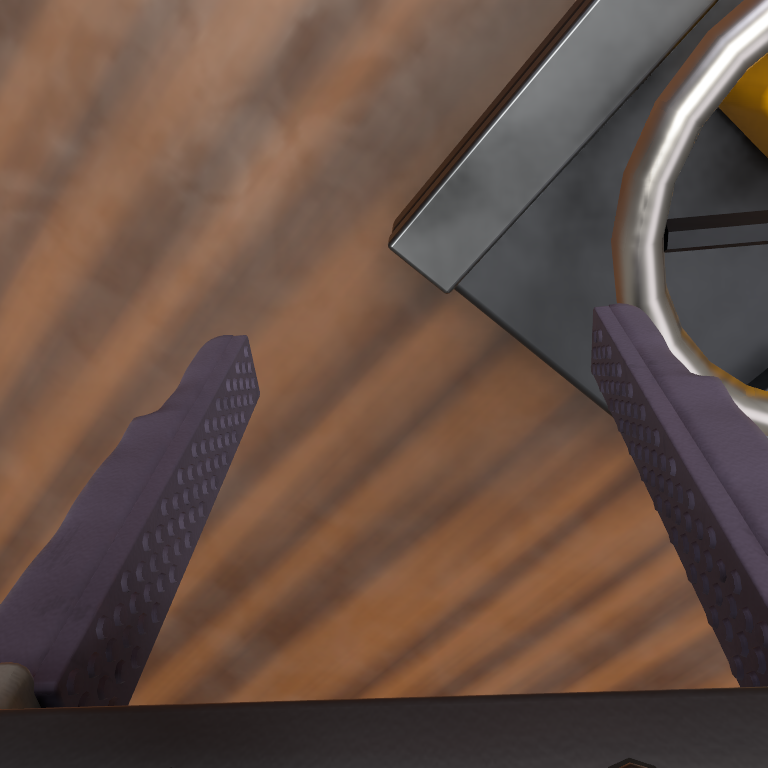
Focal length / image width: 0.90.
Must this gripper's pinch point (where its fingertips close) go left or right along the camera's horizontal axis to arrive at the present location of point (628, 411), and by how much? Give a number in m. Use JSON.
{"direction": "right", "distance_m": 0.038}

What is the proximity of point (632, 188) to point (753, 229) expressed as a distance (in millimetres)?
30

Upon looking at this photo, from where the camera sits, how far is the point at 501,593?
0.376 m

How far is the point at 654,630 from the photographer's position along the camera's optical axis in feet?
1.255

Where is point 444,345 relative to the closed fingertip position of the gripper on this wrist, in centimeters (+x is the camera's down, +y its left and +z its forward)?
(-0.9, -1.8, 14.1)

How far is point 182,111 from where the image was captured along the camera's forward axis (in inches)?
10.55

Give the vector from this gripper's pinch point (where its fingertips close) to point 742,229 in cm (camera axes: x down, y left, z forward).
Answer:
(-2.7, -7.3, -1.0)

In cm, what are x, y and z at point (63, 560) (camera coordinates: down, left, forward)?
(2.5, 4.5, 9.8)

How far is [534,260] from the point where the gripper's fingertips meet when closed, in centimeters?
11.4

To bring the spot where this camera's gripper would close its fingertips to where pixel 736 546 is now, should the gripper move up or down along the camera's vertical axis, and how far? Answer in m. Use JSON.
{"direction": "down", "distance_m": 0.028}

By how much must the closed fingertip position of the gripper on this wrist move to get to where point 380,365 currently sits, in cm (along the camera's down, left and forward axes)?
(-0.1, 1.0, 14.7)

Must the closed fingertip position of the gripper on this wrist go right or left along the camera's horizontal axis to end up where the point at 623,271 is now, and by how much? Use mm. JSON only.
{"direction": "right", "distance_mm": 48}

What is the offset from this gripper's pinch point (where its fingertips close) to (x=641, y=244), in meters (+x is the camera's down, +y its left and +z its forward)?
(-0.024, -0.050, -0.010)

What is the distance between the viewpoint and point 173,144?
0.899 ft

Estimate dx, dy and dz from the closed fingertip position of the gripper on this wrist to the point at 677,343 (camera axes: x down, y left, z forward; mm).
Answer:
(-2, -63, 2)

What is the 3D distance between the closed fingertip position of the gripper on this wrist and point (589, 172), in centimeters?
12.3

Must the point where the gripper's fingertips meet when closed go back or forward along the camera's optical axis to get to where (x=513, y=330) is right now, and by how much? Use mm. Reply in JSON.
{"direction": "forward", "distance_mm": 110}

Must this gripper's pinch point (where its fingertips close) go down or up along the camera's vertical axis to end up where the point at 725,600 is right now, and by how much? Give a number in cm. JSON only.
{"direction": "down", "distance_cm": 3.6}

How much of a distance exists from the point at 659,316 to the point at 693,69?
54 millimetres
